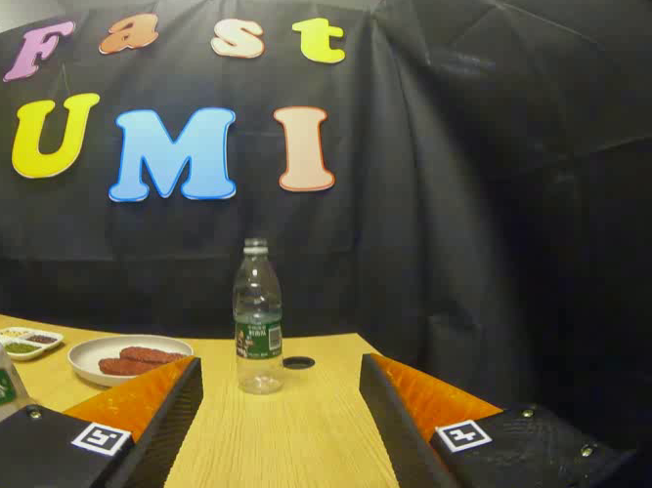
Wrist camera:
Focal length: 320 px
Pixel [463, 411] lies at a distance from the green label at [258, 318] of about 30.7 cm.
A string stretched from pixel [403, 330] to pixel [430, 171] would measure 46.6 cm.
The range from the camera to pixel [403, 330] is 77.3 cm.
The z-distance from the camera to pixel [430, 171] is 77.8 cm.
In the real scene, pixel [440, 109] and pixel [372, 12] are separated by 55.7 cm, point to point.
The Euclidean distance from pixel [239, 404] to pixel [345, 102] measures 81.3 cm.
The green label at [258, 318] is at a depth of 36.6 cm.
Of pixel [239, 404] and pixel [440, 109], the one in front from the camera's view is pixel [239, 404].
